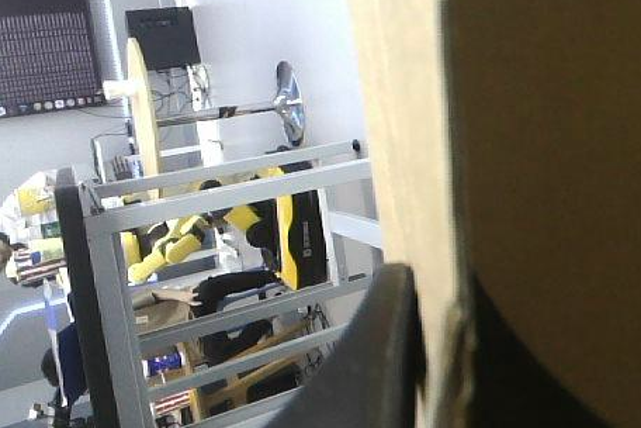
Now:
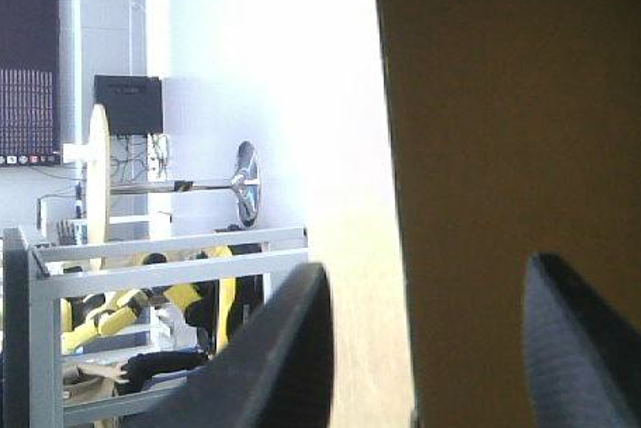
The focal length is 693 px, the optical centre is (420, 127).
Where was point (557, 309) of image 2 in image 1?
on the gripper
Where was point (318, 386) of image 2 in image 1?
on the gripper
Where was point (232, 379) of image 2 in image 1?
on the gripper
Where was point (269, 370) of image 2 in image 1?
on the gripper
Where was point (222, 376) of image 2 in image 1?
on the gripper
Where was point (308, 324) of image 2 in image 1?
on the gripper
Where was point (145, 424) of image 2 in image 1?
on the gripper
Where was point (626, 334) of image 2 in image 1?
on the gripper
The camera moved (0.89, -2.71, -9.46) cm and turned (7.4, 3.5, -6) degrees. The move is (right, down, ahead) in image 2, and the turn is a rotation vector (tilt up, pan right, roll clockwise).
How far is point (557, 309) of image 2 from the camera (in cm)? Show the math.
Match in image 1: it moves with the camera, so can't triangulate
Depth ≈ 9.7 cm
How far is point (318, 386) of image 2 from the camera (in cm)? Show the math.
Match in image 1: it moves with the camera, so can't triangulate
Depth ≈ 10.5 cm
